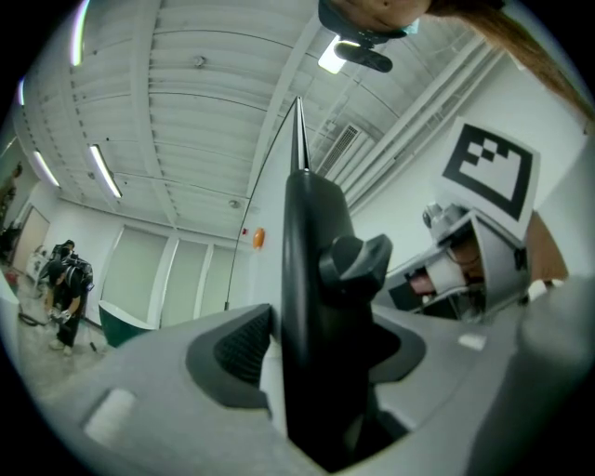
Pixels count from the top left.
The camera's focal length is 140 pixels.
As far as I can tell, the spot at pixel (355, 141) is 125 cm from the camera.
The spot at pixel (205, 146) has a depth from the camera of 137 cm.
The distance between the camera and the spot at pixel (191, 296) comes out to 225 cm.
